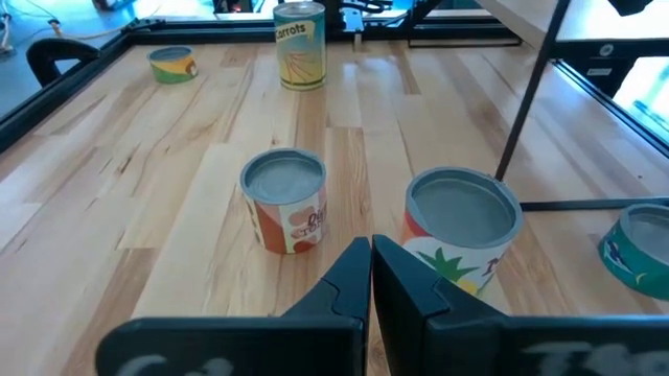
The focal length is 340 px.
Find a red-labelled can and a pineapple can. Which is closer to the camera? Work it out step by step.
Red-labelled can: at (282, 179), depth ~ 25.9 cm
Pineapple can: at (463, 213), depth ~ 19.3 cm
Depths: 19.3 < 25.9
Closer: pineapple can
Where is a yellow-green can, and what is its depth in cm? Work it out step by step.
Location: (307, 69)
Endpoints: (277, 46), (324, 45)
Size in pixels = sqrt((324 - 277)**2 + (46 - 45)**2) = 47 px
Physical size ~ 6.2 cm
Depth = focal length * physical size / size in pixels = 340 * 6.2 / 47 = 44.9 cm
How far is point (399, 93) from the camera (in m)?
0.467
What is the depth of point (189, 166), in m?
0.352
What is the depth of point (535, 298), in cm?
23.9
